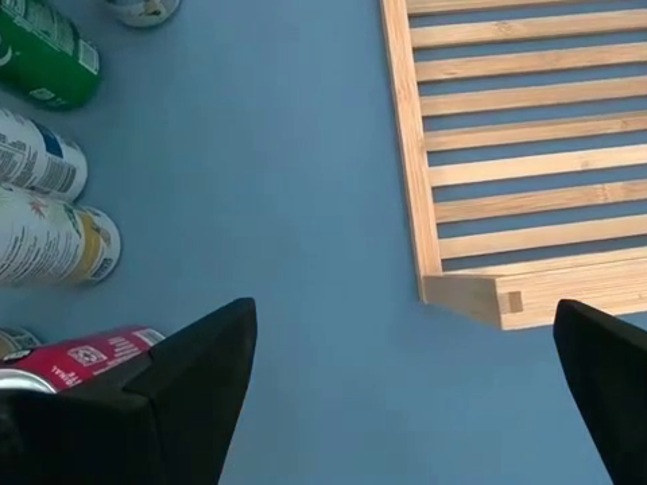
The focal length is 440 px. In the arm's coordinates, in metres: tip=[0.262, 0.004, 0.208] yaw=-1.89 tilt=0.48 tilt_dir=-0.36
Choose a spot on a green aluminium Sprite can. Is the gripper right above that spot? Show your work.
Green aluminium Sprite can: at (8, 39)
Spot straight below the gripper: (379, 306)
Error right in the picture ≈ -0.205 m
Error up in the picture ≈ 0.144 m
Picture right, in the arm's axes = (cos(yaw), sin(yaw)) = (cos(-1.89), sin(-1.89)) = (-0.314, -0.949)
Picture up, in the arm's axes = (-sin(yaw), cos(yaw)) = (0.949, -0.314)
Move = error right × picture right + error up × picture up = -0.205 × (-0.314, -0.949) + 0.144 × (0.949, -0.314) = (0.201, 0.149) m
Target = tip + move = (0.262, 0.004) + (0.201, 0.149) = (0.463, 0.153) m
Distance to move = √(0.201² + 0.149²) = 0.250 m
Lined up (within 0.02 m)? 0.250 ≥ 0.02, so no
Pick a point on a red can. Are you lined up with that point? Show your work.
Red can: at (50, 368)
Spot straight below the gripper: (379, 306)
Error right in the picture ≈ -0.152 m
Error up in the picture ≈ -0.027 m
Picture right, in the arm's axes = (cos(yaw), sin(yaw)) = (cos(-1.89), sin(-1.89)) = (-0.314, -0.949)
Picture up, in the arm's axes = (-sin(yaw), cos(yaw)) = (0.949, -0.314)
Move = error right × picture right + error up × picture up = -0.152 × (-0.314, -0.949) + (-0.027) × (0.949, -0.314) = (0.022, 0.153) m
Target = tip + move = (0.262, 0.004) + (0.022, 0.153) = (0.284, 0.157) m
Distance to move = √(0.022² + 0.153²) = 0.155 m
Lined up (within 0.02 m)? 0.155 ≥ 0.02, so no
